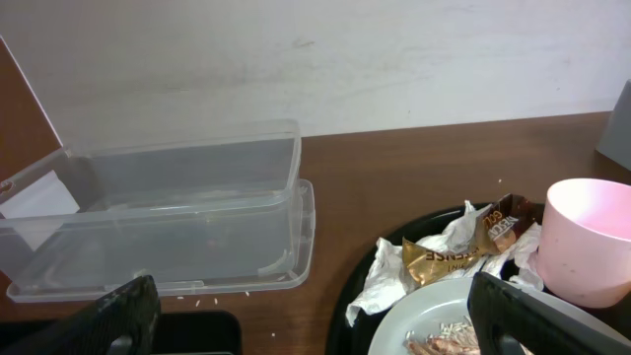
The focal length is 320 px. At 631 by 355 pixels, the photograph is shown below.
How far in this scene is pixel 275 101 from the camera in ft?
1.960

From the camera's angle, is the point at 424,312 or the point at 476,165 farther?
the point at 476,165

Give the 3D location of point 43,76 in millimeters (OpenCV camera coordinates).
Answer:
(-499, -187, 579)

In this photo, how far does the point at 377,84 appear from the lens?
578 mm

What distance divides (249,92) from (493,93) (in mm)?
446

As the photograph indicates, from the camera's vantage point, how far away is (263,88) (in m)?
0.585

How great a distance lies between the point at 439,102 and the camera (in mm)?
592

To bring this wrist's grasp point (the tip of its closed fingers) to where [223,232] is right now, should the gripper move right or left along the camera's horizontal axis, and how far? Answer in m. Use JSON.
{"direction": "left", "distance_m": 0.081}

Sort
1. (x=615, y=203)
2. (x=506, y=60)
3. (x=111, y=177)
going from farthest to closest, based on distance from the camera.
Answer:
1. (x=506, y=60)
2. (x=111, y=177)
3. (x=615, y=203)

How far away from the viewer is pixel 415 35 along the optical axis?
535 millimetres

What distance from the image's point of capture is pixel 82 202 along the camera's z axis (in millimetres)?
445

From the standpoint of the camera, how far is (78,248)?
0.299 meters

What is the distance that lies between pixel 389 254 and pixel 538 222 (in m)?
0.158

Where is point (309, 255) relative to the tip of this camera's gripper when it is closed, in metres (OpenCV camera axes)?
(-0.007, 0.047, 0.239)

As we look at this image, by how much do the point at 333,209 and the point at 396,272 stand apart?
14.5 centimetres

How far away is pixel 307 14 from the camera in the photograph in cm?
52.2

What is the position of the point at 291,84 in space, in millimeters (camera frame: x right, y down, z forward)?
(-46, -171, 581)

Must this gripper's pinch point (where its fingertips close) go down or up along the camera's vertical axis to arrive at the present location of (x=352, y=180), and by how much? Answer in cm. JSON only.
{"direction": "up", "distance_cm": 3.0}

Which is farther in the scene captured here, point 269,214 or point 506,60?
point 506,60

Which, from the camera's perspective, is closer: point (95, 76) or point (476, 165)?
point (476, 165)

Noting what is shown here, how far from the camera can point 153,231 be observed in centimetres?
27.9

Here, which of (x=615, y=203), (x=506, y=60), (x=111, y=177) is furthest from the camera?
(x=506, y=60)

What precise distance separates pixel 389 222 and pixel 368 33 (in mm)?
333

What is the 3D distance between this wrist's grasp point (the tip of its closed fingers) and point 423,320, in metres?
0.202

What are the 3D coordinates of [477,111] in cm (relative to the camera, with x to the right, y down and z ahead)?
(30.3, -12.6, 60.0)

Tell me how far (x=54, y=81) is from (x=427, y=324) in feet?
2.368

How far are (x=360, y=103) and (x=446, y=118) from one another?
0.551 feet
